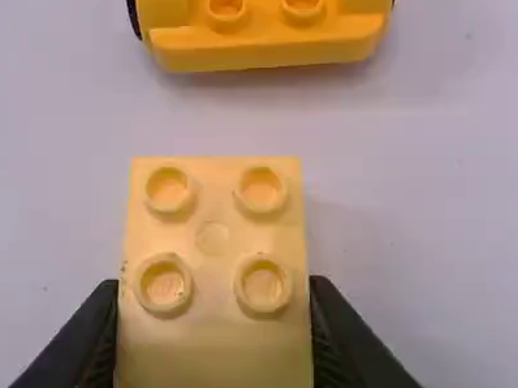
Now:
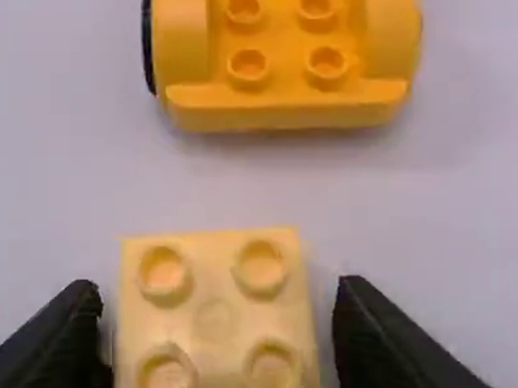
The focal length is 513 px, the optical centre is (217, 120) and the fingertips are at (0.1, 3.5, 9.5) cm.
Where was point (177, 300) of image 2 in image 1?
[181, 217]
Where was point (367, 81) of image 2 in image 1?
[344, 18]
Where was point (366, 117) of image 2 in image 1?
[343, 54]
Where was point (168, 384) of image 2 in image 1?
[168, 290]
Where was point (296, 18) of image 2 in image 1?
out of view
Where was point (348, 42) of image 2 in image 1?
out of view
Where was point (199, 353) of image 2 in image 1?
[198, 265]
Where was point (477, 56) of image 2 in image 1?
out of view
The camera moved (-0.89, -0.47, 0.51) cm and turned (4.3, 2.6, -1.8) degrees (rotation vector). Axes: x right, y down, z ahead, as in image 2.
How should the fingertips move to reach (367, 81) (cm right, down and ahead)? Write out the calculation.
In image 1: (344, 18)
Lens distortion: small
With the camera's turn undone = (344, 18) rotated by (-4.3, -2.6, 1.8) degrees = (321, 62)
Disparity in x = 321 - 367 = -46 px
Pixels from centre = 321 - 217 = 104 px
Depth = (focal length * move right - pixels from centre * move ahead) / disparity = (513 * (-0.89) - 104 * 0.51) / (-46) = (-456.57 - 53.04) / (-46) = -509.61 / (-46) = 11.1 cm
Right of the camera = (x - centre x) * depth / focal length = (367 - 217) * 11.1 / 513 = 3.2 cm
Down from the camera = (y - centre y) * depth / focal length = (81 - 120) * 11.1 / 513 = -0.8 cm
From the fingertips = (right, down, depth) - fingertips = (3.2, -0.8, 11.1) - (0.1, 3.5, 9.5) = (3.1, -4.3, 1.6) cm
Between the fingers? no
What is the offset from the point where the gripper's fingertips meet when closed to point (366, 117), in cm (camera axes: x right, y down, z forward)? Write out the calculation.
In image 1: (343, 54)
Lens distortion: small
With the camera's turn undone = (343, 54) rotated by (-4.3, -2.6, 1.8) degrees = (319, 97)
Disparity in x = 319 - 366 = -47 px
Pixels from centre = 319 - 217 = 102 px
Depth = (focal length * move right - pixels from centre * move ahead) / disparity = (513 * (-0.89) - 102 * 0.51) / (-47) = (-456.57 - 52.02) / (-47) = -508.59 / (-47) = 10.8 cm
Right of the camera = (x - centre x) * depth / focal length = (366 - 217) * 10.8 / 513 = 3.1 cm
Down from the camera = (y - centre y) * depth / focal length = (117 - 120) * 10.8 / 513 = -0.1 cm
From the fingertips = (right, down, depth) - fingertips = (3.1, -0.1, 10.8) - (0.1, 3.5, 9.5) = (3.0, -3.6, 1.3) cm
Between the fingers? no
